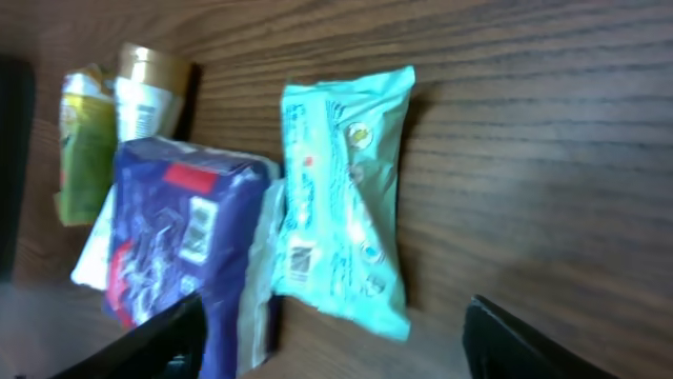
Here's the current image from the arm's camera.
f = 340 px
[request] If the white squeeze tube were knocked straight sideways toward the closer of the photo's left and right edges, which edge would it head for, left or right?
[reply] left
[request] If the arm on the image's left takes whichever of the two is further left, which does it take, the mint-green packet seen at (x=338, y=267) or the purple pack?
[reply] the purple pack
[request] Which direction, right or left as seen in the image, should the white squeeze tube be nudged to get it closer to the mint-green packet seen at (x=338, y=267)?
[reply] right
